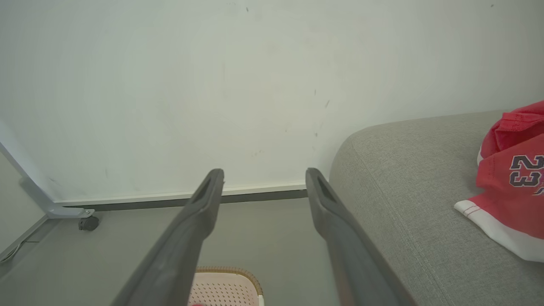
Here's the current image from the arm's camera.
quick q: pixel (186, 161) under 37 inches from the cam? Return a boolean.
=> true
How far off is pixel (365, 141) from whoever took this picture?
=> 416 millimeters
